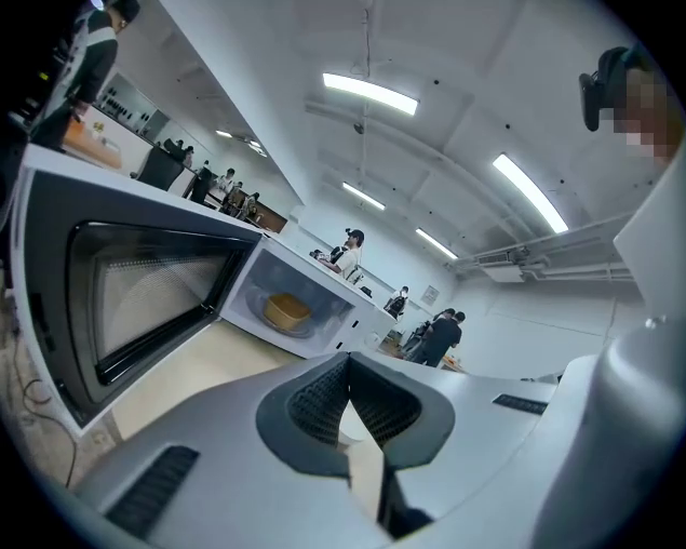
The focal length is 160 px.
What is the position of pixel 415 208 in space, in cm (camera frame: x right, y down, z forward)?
(186.4, -171.8, 381.7)

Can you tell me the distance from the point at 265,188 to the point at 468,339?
6.45 meters

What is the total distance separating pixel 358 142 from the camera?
2.85 meters

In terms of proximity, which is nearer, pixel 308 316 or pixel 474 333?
pixel 308 316

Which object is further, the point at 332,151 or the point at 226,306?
the point at 332,151

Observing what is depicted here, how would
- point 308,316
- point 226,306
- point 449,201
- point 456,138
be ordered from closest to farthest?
point 226,306, point 308,316, point 456,138, point 449,201

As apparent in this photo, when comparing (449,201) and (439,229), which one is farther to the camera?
(439,229)

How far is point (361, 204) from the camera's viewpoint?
15.829 feet

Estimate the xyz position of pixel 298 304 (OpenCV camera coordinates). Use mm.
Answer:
(-151, 102, 541)

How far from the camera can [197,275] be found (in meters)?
0.20

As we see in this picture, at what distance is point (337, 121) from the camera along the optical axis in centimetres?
246.2

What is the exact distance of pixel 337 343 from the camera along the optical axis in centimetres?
44.2

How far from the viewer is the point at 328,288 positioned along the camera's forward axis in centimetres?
40.3

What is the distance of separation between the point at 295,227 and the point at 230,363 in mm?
4983

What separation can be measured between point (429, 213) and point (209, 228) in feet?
14.67

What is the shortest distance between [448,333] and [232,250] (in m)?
2.80

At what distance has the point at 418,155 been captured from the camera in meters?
2.25

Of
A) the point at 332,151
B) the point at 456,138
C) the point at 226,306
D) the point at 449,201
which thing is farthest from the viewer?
the point at 332,151

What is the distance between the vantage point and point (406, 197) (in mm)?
3662

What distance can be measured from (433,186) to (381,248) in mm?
2357

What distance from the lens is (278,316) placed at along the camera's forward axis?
1.357 ft

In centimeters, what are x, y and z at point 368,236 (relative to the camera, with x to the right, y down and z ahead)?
(79.2, -117.6, 486.1)

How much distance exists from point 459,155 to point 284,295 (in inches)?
122.80
